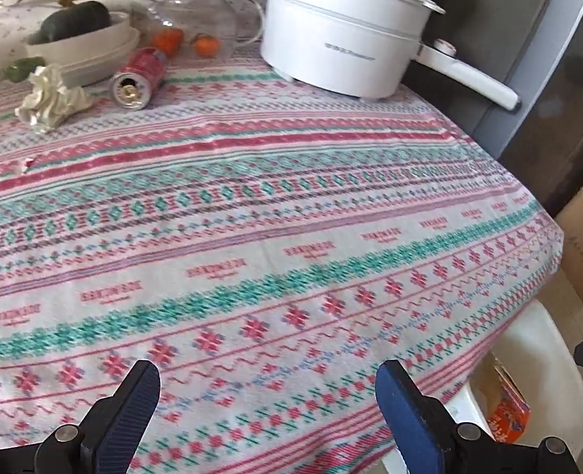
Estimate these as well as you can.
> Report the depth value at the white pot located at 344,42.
Roughly 360 mm.
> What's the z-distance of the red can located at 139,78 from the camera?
That's 295 mm.
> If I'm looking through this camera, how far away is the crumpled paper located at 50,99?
Its depth is about 260 mm.
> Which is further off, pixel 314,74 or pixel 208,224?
The farther one is pixel 314,74.
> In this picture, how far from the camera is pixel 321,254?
I'd say 250 mm.
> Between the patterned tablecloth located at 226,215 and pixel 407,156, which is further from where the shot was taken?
Pixel 407,156 is the more distant one.
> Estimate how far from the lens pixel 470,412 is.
It's about 247 mm away.
